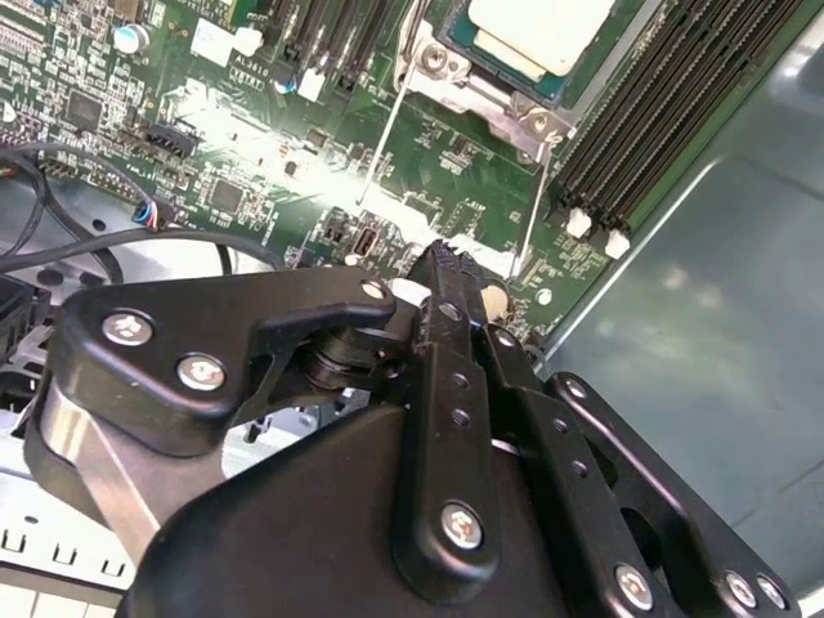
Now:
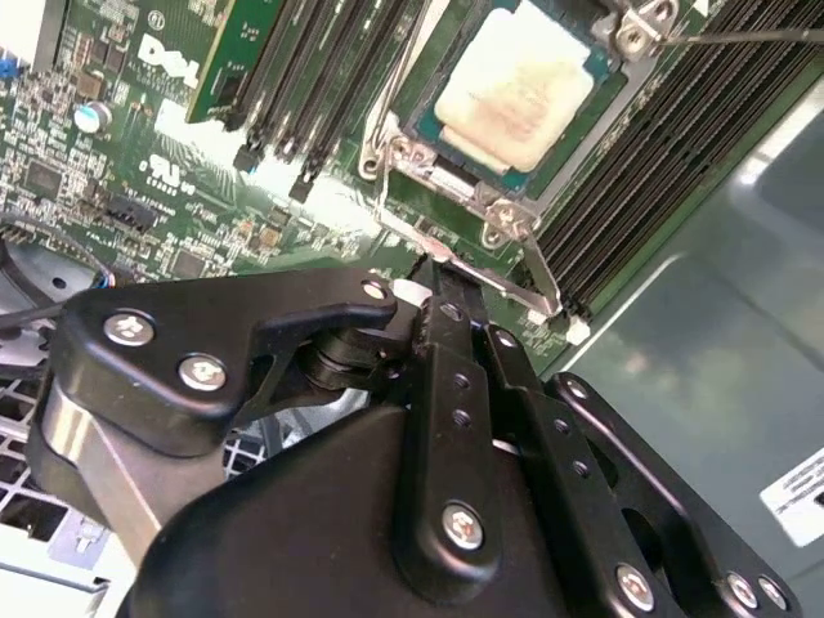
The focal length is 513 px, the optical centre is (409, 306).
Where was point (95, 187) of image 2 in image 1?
[134, 116]
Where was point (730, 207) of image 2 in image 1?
[773, 102]
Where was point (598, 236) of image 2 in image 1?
[634, 146]
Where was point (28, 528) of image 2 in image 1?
hidden
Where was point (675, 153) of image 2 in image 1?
[712, 50]
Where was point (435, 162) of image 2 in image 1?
[470, 72]
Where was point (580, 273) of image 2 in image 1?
[616, 186]
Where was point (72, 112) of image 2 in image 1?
[111, 36]
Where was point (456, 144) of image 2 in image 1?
[491, 50]
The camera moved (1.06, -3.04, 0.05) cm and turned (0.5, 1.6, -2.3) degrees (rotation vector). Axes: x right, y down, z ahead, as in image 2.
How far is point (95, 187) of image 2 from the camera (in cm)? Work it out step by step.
Same point in image 1: (134, 116)
Lens distortion: small
Without the rotation = (134, 116) rotated by (-0.5, -1.6, 2.3) degrees = (124, 107)
Shift in y = 107 - 187 = -80 px
Pixels from centre = 107 - 306 = -199 px
Depth = (focal length · move down - pixels from centre · move ahead) / shift = (513 · (-3.04) - (-199) · 0.05) / (-80) = (-1559.52 - (-9.95)) / (-80) = -1549.57 / (-80) = 19.4 cm
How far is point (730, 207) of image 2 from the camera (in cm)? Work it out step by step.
Same point in image 1: (773, 102)
Lens distortion: small
Without the rotation = (773, 102) rotated by (-0.5, -1.6, 2.3) degrees = (758, 125)
Shift in y = 125 - 207 = -82 px
Pixels from centre = 125 - 306 = -181 px
Depth = (focal length · move down - pixels from centre · move ahead) / shift = (513 · (-3.04) - (-181) · 0.05) / (-82) = (-1559.52 - (-9.05)) / (-82) = -1550.47 / (-82) = 18.9 cm
